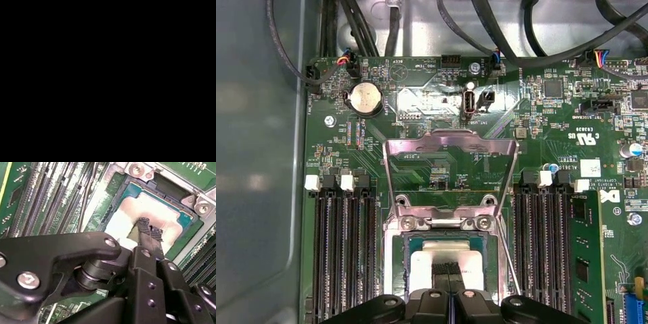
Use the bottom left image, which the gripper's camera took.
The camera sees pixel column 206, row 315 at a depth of 8.8 cm.
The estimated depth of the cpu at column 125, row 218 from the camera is 14.9 cm.
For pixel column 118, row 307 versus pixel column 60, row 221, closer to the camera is pixel column 118, row 307.
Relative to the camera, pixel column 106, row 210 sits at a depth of 15.4 cm.
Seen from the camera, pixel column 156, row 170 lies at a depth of 13.4 cm.
